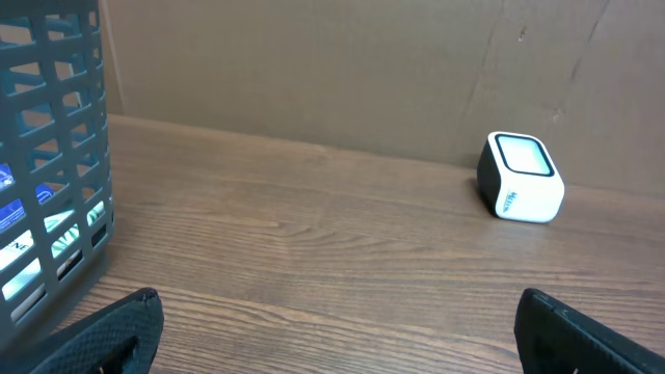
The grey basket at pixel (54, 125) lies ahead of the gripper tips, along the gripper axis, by 127 millimeters.
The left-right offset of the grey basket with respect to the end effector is 169 millimeters to the left.
